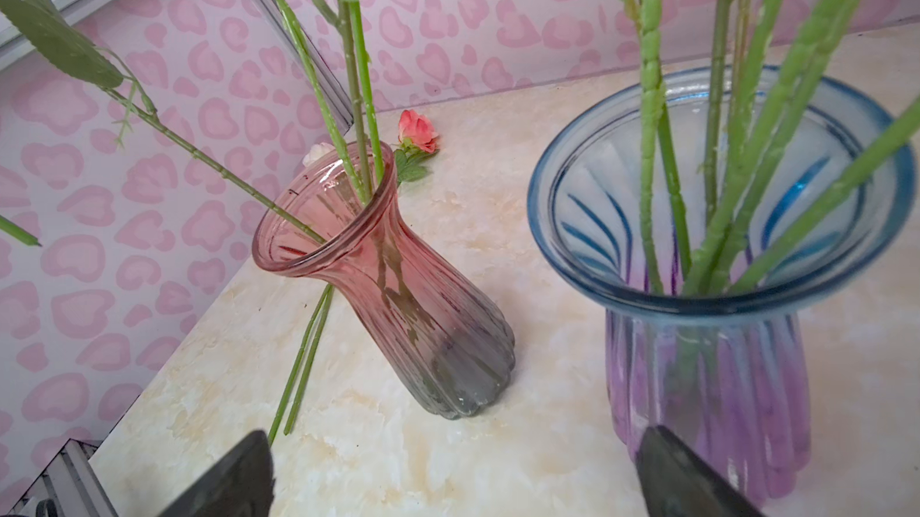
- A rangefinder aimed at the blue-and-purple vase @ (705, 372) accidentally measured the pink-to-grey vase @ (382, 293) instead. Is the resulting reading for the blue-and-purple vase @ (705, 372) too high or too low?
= too high
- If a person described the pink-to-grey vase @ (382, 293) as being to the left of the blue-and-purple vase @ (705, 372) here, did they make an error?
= no
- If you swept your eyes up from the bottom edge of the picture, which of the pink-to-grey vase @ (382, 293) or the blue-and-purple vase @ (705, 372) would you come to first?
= the blue-and-purple vase
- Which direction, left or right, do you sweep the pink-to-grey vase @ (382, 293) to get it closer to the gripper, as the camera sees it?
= right
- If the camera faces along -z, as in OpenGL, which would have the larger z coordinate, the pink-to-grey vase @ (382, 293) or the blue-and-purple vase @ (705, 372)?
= the blue-and-purple vase
